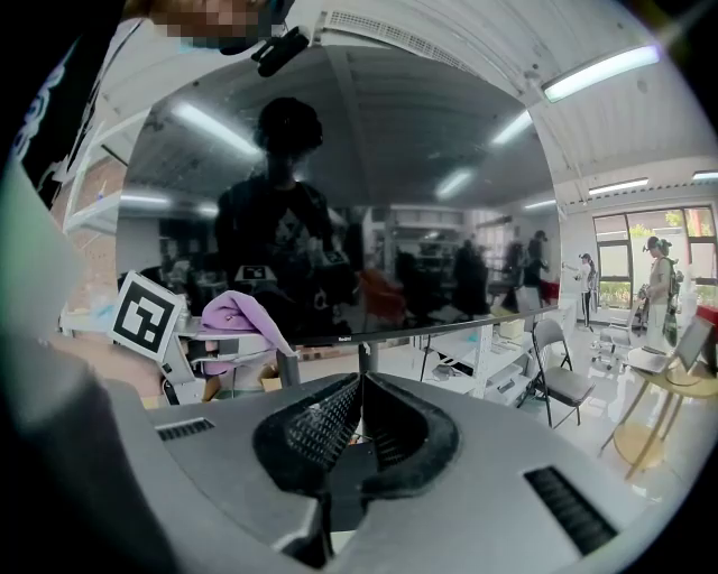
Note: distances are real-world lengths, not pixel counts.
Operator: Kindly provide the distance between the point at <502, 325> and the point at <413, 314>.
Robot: 1513 mm
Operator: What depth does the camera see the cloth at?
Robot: 188 mm
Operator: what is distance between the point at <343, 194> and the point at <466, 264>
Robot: 246 mm
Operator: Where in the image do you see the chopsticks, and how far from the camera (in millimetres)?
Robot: not in frame
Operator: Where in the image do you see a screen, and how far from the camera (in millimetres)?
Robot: <370, 203>, 249 mm
